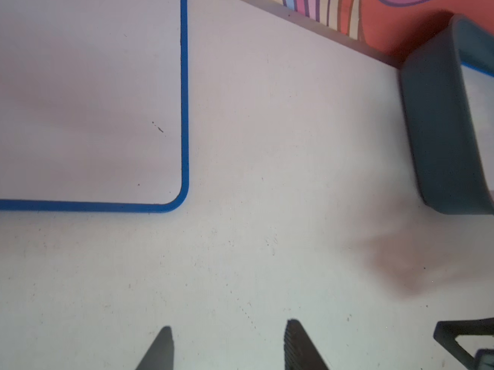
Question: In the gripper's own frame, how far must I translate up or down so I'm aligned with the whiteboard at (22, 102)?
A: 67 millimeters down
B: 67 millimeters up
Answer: B: 67 millimeters up

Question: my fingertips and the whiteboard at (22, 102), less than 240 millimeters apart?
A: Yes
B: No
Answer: A: Yes

